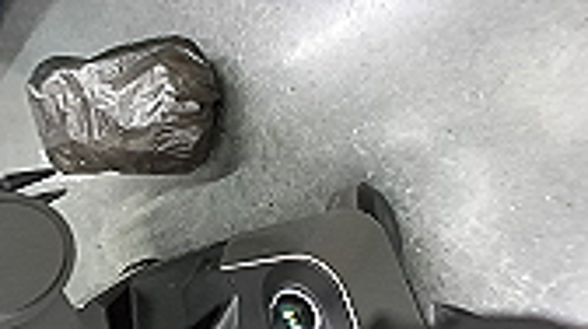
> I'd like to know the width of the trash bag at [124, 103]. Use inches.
9.1 in
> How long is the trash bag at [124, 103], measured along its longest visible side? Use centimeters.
32.6 cm
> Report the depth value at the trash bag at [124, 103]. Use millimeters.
541 mm
